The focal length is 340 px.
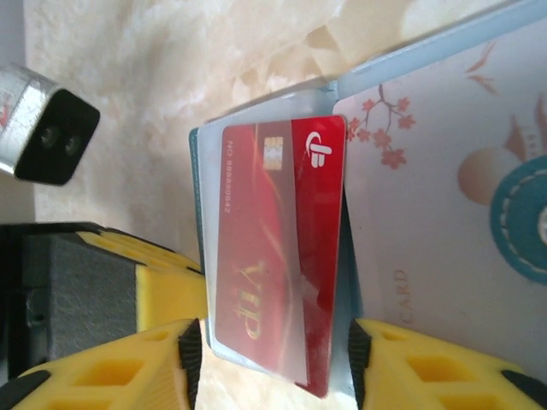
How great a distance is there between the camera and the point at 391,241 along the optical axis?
89 mm

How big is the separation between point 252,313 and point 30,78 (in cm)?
12.7

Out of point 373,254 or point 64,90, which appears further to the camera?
point 64,90

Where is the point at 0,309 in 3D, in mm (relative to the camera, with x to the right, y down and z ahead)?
(-102, 38, 124)

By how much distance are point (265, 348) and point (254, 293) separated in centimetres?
1.9

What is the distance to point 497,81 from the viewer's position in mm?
72

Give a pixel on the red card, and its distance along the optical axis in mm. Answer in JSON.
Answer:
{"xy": [278, 248], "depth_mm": 111}

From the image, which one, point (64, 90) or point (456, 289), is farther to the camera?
point (64, 90)

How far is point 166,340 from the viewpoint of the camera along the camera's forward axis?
76mm

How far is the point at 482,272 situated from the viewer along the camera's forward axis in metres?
0.074

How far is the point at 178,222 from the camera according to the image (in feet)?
0.616

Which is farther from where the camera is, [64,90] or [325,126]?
[64,90]

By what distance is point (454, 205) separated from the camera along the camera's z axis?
7.8 centimetres

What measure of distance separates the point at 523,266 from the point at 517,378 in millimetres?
22

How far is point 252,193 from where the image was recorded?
119 mm

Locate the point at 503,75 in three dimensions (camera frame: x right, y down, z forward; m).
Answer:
(0.049, -0.028, 0.071)

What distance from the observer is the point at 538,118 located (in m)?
0.066

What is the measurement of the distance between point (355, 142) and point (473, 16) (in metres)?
0.042
